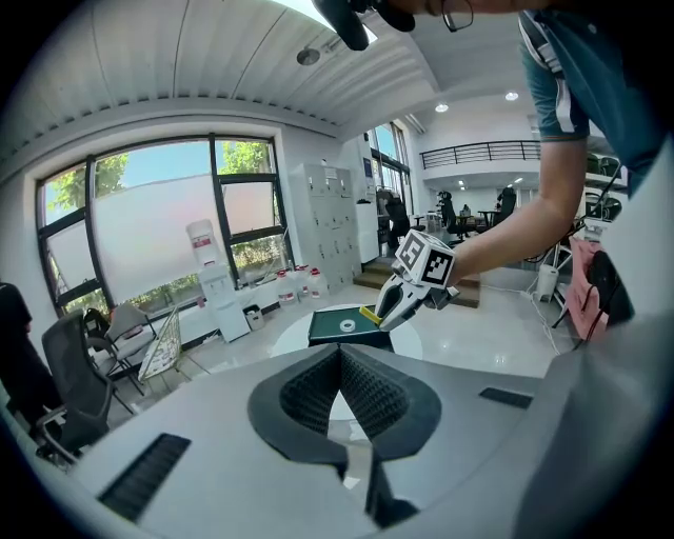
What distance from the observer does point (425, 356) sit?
134.6 centimetres

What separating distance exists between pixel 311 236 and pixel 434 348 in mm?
2277

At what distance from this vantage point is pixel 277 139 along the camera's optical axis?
242.0cm

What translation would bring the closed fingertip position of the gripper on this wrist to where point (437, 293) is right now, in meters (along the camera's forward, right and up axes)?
(0.168, 0.185, 0.001)

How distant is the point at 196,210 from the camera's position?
1894mm

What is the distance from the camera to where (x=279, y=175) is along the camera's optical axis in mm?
2674

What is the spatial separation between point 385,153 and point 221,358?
7.638 m

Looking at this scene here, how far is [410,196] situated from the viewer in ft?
24.063

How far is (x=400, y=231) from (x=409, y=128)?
701.7cm

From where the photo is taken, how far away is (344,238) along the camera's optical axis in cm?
297.1

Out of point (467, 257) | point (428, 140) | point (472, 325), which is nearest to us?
point (467, 257)

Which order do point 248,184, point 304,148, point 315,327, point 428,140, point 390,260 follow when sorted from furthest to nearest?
point 428,140
point 390,260
point 304,148
point 248,184
point 315,327

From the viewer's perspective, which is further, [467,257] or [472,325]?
[472,325]

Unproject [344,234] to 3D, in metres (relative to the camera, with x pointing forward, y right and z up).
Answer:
(2.960, 0.129, 0.603)

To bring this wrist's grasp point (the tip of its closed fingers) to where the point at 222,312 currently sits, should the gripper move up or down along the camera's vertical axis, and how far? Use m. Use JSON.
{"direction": "down", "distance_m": 0.510}

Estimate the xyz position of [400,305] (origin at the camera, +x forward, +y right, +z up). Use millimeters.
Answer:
(309, 128, -81)

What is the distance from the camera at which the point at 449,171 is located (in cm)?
683.2

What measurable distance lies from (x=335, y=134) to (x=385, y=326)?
4.157 meters

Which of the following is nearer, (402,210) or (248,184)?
(248,184)

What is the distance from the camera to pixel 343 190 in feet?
9.240

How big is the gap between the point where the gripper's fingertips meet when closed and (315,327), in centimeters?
45.8

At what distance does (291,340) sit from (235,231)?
2.506 m

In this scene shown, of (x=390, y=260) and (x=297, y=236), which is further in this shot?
(x=390, y=260)

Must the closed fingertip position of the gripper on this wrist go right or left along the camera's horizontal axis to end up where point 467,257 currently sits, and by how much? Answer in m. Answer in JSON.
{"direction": "right", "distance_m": 0.251}

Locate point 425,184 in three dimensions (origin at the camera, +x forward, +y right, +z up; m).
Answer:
(8.276, 5.288, 4.911)

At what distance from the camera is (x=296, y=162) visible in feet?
8.653

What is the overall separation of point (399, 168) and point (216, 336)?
8.344 meters
